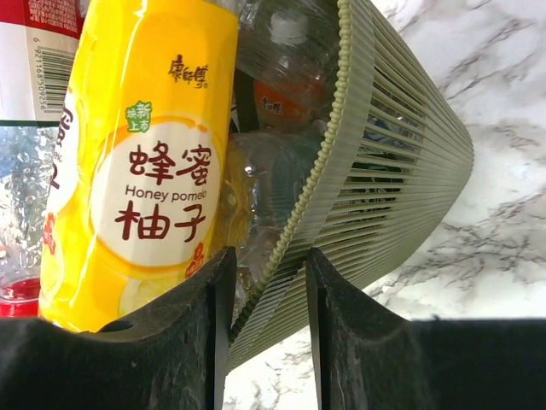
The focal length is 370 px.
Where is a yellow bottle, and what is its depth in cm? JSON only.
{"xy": [144, 120], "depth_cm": 12.2}
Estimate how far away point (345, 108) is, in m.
0.119
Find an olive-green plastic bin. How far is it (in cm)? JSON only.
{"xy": [383, 188], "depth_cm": 18.2}
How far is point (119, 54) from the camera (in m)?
0.119
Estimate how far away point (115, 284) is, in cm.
13.0
